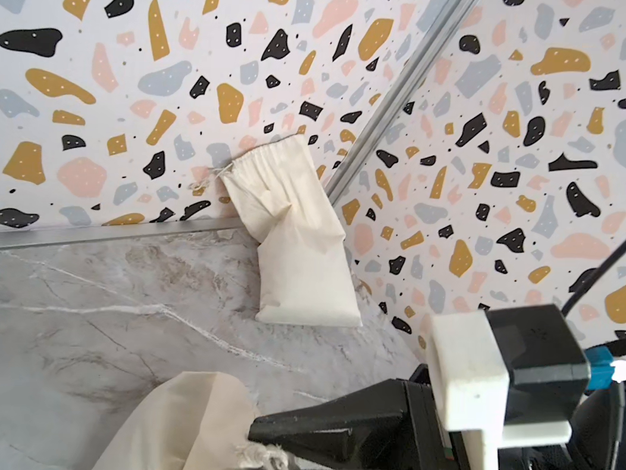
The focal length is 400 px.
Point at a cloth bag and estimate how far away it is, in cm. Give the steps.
Location: (269, 179)
Edge pixels: (267, 144), (312, 325)
Apparent size = sqrt((312 - 267)^2 + (325 - 144)^2) = 187 px
Physical size: about 27.1 cm
Distance = focal length * physical size / apparent size = 400 * 27.1 / 187 = 58.0 cm
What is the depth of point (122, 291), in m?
0.49
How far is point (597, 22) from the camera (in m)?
0.56
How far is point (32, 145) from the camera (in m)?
0.41
